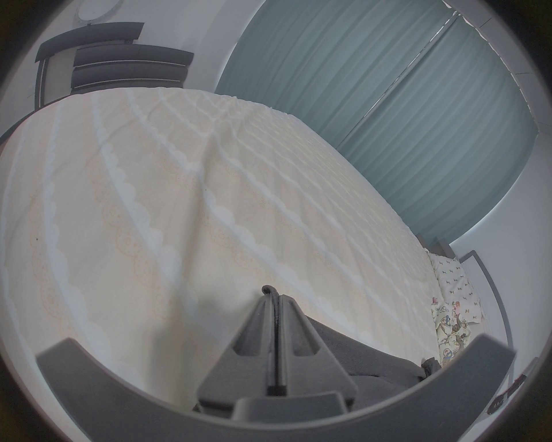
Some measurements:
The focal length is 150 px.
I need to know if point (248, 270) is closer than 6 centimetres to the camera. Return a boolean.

False

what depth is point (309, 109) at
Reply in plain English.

Roughly 124.2 centimetres from the viewpoint.

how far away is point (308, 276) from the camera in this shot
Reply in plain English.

15.8 centimetres.

